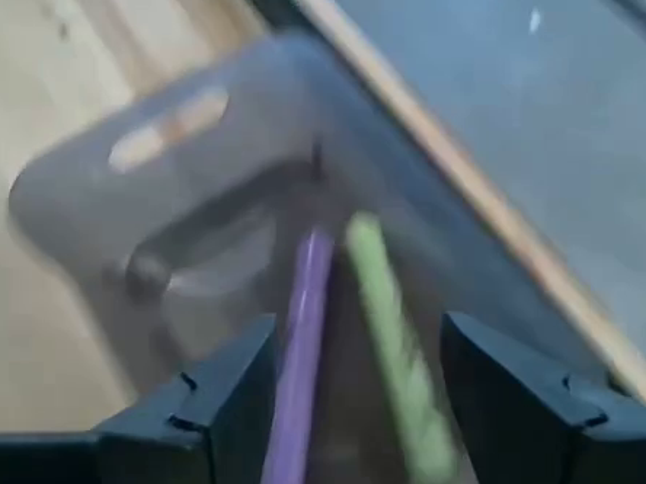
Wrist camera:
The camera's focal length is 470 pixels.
From the camera, how far is the green marker located at (396,337)?
A) 40.5 cm
B) 78.3 cm
C) 20.9 cm
D) 151.5 cm
Answer: C) 20.9 cm
From the camera, how far is the spot at pixel (325,98)?
A) 2.6 cm
B) 5.4 cm
C) 23.9 cm
D) 11.4 cm
Answer: C) 23.9 cm
From the camera, how far is the purple marker located at (300,337)?
A) 20.9 cm
B) 38.2 cm
Answer: A) 20.9 cm
From the camera, how far is the spot at pixel (211,333)?
A) 12.4 cm
B) 22.8 cm
Answer: B) 22.8 cm
From the camera, how far is the spot at pixel (217,132)?
A) 22.3 cm
B) 42.8 cm
C) 11.6 cm
Answer: A) 22.3 cm
From the camera, how far is the spot at pixel (467,195)?
A) 15.0 cm
B) 24.3 cm
Answer: B) 24.3 cm
What is the direct line distance between the purple marker located at (300,337) and the green marker located at (396,337)?
A) 4.2 cm
B) 6.5 cm
Answer: A) 4.2 cm
What's the depth of the spot at pixel (314,313) in this frame?
A) 13.0 cm
B) 21.4 cm
C) 7.9 cm
Answer: B) 21.4 cm
